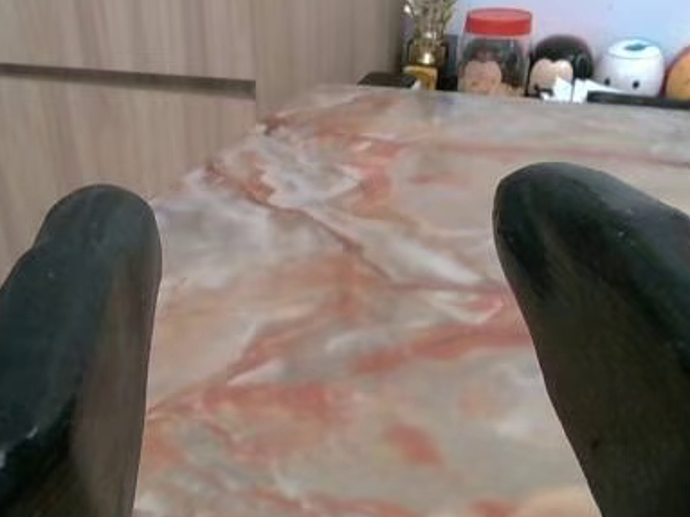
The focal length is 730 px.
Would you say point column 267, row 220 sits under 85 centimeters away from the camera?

yep

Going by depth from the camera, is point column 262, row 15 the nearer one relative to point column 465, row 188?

nope

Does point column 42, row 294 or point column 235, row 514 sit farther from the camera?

point column 235, row 514

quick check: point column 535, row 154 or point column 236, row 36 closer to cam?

point column 535, row 154

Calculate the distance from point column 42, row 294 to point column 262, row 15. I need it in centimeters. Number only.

80.6

